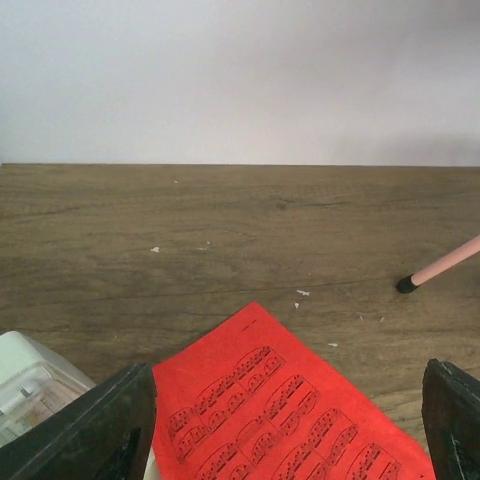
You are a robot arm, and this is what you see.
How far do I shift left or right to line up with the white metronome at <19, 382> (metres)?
left: 0.117 m
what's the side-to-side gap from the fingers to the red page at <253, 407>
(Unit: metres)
left: 0.032 m
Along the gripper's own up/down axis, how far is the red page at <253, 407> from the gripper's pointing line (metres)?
down: 0.221 m
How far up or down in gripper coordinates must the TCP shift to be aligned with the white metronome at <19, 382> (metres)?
down: 0.054 m
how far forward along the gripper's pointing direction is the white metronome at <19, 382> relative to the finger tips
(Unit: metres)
0.056 m
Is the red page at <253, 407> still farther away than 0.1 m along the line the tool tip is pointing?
yes
